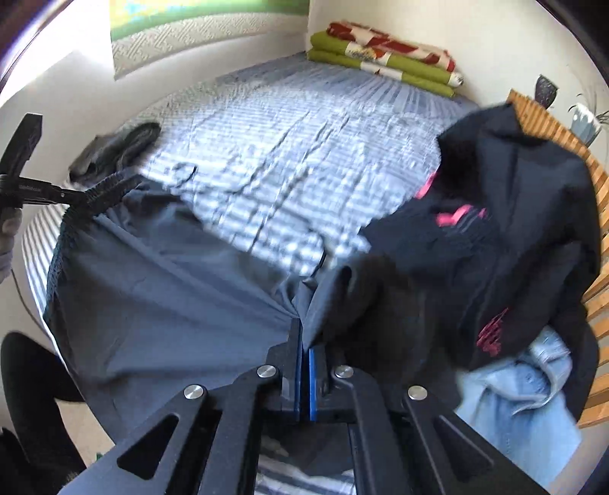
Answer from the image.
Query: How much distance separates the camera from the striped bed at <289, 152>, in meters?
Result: 0.407
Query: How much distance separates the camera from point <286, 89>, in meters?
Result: 0.652
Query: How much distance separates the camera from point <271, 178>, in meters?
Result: 0.364
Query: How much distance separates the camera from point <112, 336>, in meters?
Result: 0.171
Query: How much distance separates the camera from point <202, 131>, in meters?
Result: 0.471
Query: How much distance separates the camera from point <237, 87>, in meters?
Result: 0.680
